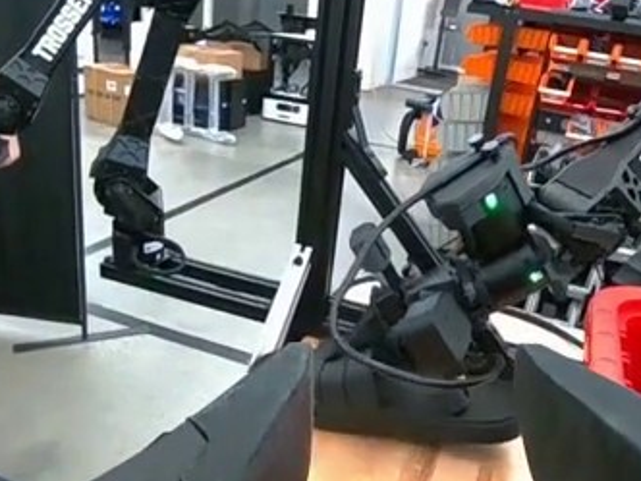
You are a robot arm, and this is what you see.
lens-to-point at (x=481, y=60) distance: 2.49 m
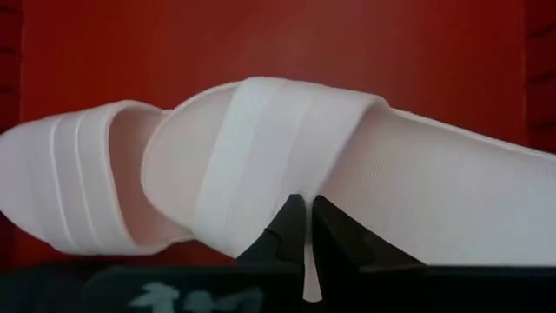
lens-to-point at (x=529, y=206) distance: 0.14 m
